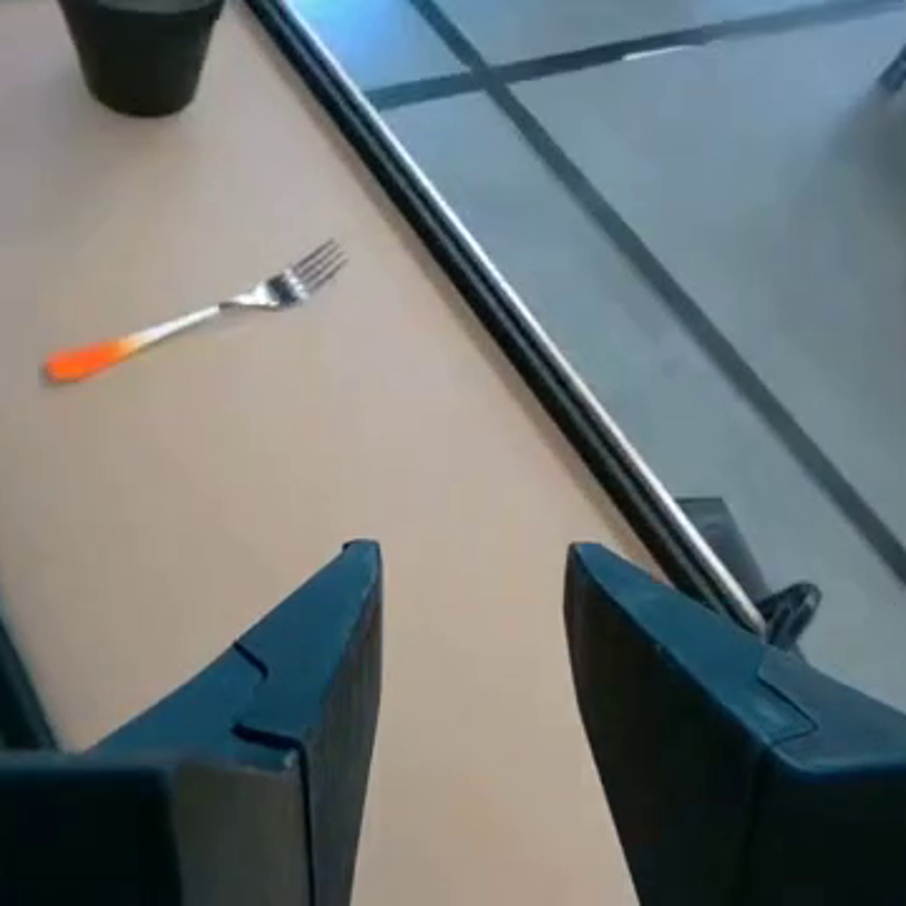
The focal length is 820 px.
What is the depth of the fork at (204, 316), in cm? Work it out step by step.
True span ~ 21.9 cm
Opposite edges: (54, 379), (347, 257)
Span in pixels = sqrt((347 - 54)**2 + (379 - 257)**2) = 317 px
Distance = focal length * true span / span in pixels = 820 * 21.9 / 317 = 56.6 cm
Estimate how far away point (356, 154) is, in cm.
65.1
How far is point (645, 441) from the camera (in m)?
1.733
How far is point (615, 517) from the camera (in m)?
0.541
